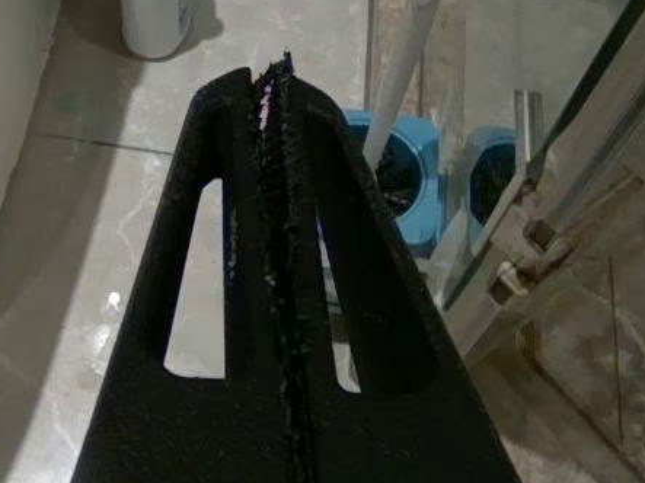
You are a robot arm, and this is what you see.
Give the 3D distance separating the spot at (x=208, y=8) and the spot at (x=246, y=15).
3.8 cm

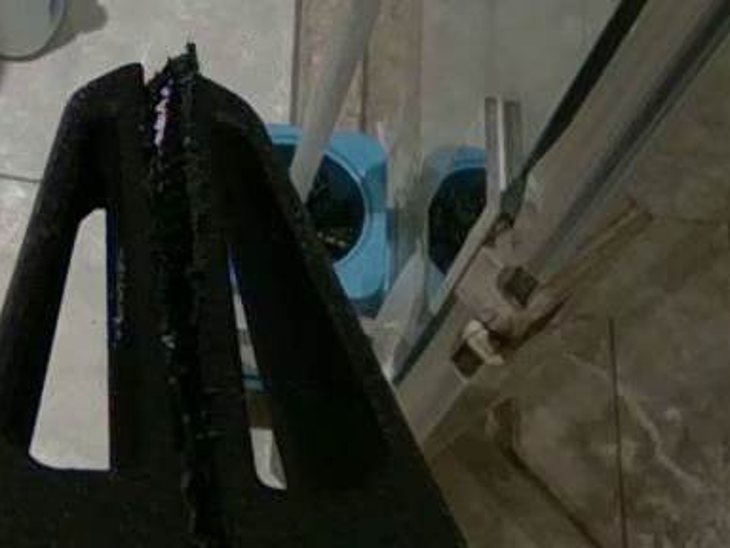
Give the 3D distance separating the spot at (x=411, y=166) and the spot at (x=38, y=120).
32.2 cm

